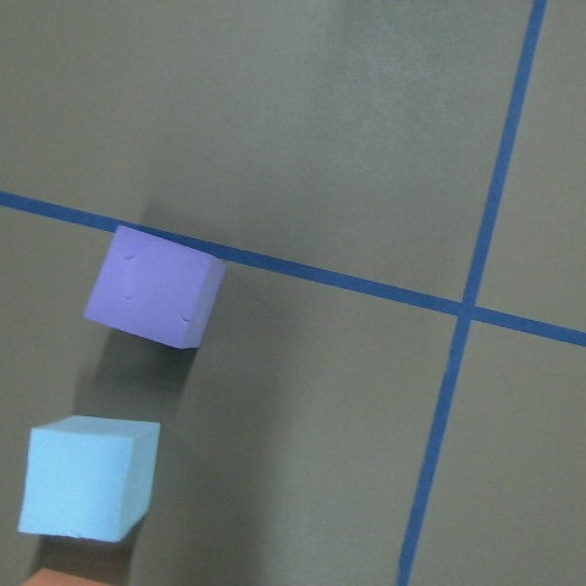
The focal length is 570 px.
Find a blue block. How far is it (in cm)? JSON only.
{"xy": [92, 464], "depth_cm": 32.2}
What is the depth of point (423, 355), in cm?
40.6
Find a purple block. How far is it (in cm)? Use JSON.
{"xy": [156, 286], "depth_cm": 34.2}
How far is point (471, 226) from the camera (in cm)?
41.5
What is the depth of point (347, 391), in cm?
40.1
